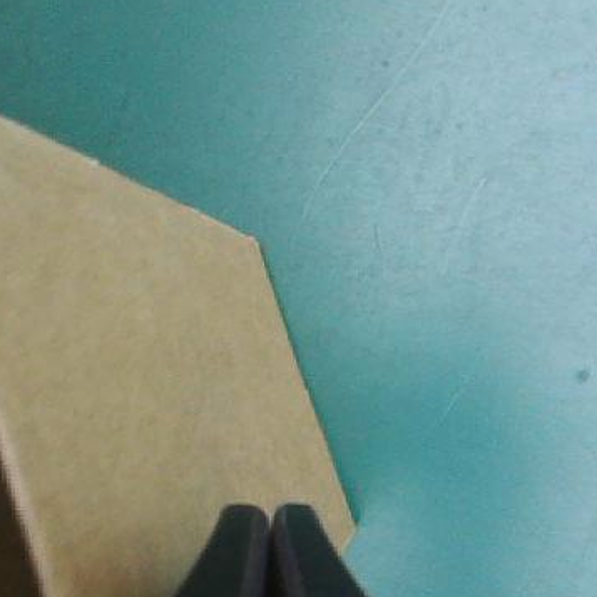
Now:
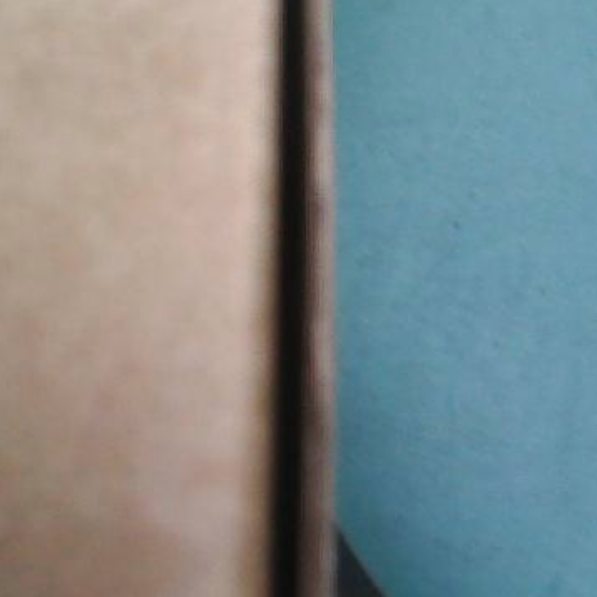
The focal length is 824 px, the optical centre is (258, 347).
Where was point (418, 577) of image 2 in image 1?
[345, 379]
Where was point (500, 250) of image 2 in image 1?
[425, 89]
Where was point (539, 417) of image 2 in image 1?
[451, 243]
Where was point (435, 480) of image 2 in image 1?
[360, 300]
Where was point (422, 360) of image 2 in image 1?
[352, 195]
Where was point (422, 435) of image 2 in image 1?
[350, 262]
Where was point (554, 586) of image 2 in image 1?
[455, 383]
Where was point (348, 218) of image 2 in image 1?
[288, 63]
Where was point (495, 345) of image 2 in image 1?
[416, 179]
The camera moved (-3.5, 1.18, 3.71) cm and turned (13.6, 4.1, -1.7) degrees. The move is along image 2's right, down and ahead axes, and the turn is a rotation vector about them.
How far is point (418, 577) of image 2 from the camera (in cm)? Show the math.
Same point in image 1: (345, 379)
Lens distortion: small
Without the rotation = (345, 379) rotated by (-13.6, -4.1, 1.7) degrees = (284, 582)
Shift in x = 284 − 418 = -134 px
Pixels from centre = 284 − 258 = 26 px
Depth = (focal length × move right − pixels from centre × move ahead) / shift = (824 × (-3.5) − 26 × 3.71) / (-134) = (-2884 − 96.46) / (-134) = -2980.46 / (-134) = 22.2 cm
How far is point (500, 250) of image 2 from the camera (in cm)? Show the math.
Same point in image 1: (425, 89)
Lens distortion: small
Without the rotation = (425, 89) rotated by (-13.6, -4.1, 1.7) degrees = (363, 298)
Shift in x = 363 − 500 = -137 px
Pixels from centre = 363 − 258 = 105 px
Depth = (focal length × move right − pixels from centre × move ahead) / shift = (824 × (-3.5) − 105 × 3.71) / (-137) = (-2884 − 389.55) / (-137) = -3273.55 / (-137) = 23.9 cm
